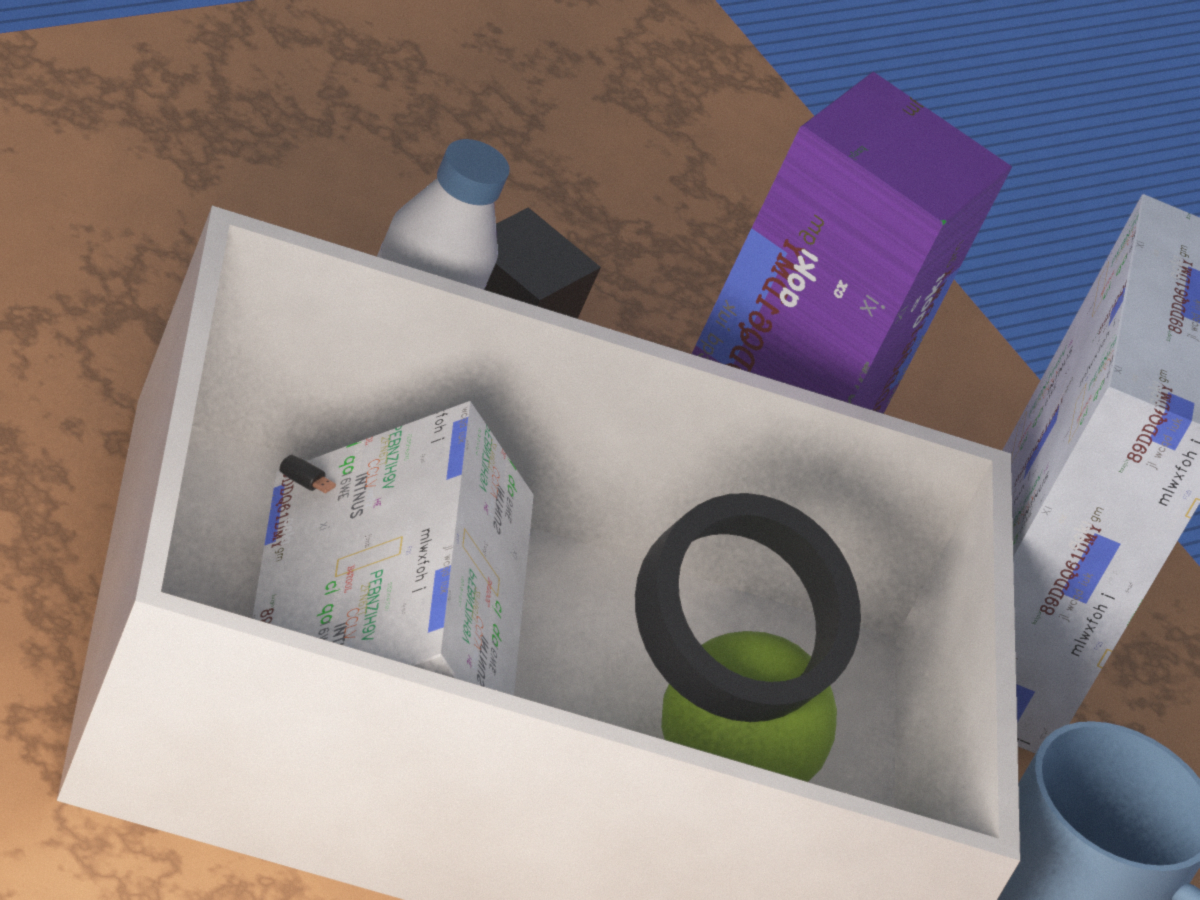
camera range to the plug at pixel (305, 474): 2.01 m
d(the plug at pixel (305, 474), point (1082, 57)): 2.40 m
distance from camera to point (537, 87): 2.40 m
